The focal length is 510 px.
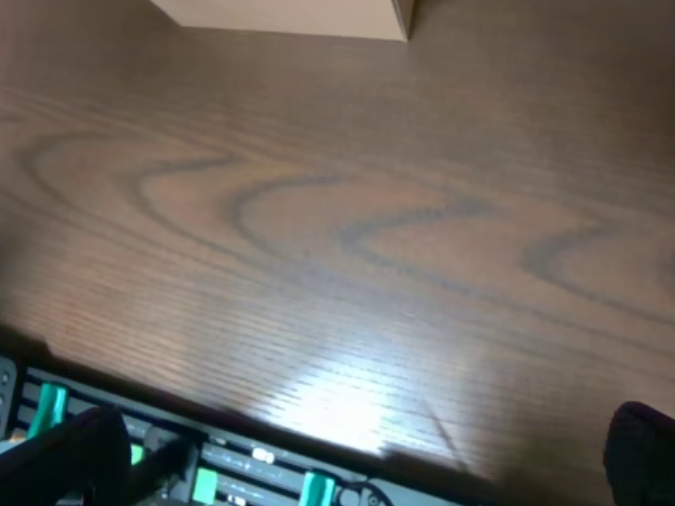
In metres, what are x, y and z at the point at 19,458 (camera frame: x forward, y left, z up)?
(0.074, 0.046, -0.029)

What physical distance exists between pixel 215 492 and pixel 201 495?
0.011m

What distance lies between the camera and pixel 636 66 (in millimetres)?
338

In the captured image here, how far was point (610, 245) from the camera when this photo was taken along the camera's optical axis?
33.9 cm

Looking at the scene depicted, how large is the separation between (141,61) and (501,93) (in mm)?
296

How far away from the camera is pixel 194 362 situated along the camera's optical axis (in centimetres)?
41.6

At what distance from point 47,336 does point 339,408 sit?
0.267 meters

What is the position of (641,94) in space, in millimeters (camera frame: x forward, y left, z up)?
(337, -208, 108)

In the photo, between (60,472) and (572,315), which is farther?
(572,315)

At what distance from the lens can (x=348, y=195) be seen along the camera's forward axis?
38.7 cm

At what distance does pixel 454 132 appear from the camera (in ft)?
1.207

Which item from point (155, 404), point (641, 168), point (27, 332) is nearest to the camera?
point (641, 168)

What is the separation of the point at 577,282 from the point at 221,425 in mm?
291

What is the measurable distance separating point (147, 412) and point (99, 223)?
165 mm

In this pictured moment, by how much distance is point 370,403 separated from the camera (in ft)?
1.244

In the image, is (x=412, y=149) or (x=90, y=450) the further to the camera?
(x=412, y=149)

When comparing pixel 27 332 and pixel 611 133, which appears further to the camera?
pixel 27 332

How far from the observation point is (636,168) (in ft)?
1.102

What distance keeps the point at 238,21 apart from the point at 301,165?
0.123m

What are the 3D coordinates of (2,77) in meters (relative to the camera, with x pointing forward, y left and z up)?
(0.472, 0.302, 0.159)

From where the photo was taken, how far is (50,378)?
0.428 metres

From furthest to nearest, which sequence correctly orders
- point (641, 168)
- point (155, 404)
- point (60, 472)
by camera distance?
1. point (155, 404)
2. point (641, 168)
3. point (60, 472)

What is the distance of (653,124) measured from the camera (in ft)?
1.096
